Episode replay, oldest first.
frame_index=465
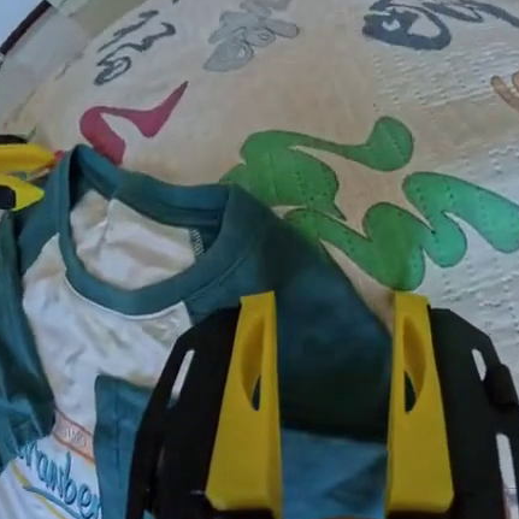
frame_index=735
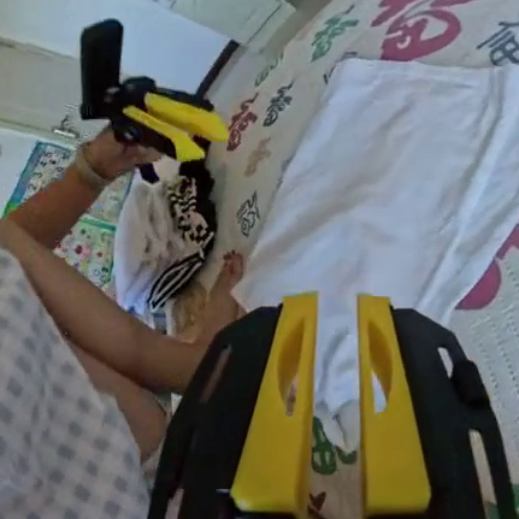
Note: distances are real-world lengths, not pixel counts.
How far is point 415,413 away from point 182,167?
Point 415,413 and point 182,167 are 751 millimeters apart.
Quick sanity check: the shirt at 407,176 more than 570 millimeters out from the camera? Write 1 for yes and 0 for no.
0
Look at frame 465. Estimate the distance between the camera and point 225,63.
From where the picture was taken, point 225,63 is about 251 millimeters away.
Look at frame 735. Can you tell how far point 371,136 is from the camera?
From where the picture was taken, point 371,136 is about 351 millimeters away.
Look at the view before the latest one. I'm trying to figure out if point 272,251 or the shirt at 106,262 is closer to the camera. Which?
Of point 272,251 and the shirt at 106,262, the camera is closer to point 272,251.
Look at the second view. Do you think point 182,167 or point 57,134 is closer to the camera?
The nearer to the camera, of point 182,167 and point 57,134, is point 182,167.
